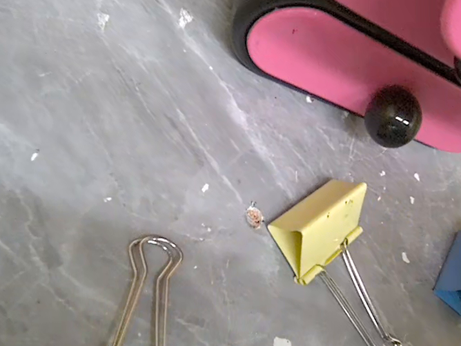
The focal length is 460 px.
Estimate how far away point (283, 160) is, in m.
0.25
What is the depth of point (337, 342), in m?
0.24
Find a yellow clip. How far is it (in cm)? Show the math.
Location: (317, 228)
Endpoints: (284, 256), (364, 199)
Size in the image = sqrt((364 - 284)^2 + (256 - 199)^2) = 98 px
True size ≈ 5.2 cm
Distance from the camera = focal length * true size / size in the image = 460 * 5.2 / 98 = 24.4 cm
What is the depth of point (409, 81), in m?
0.25
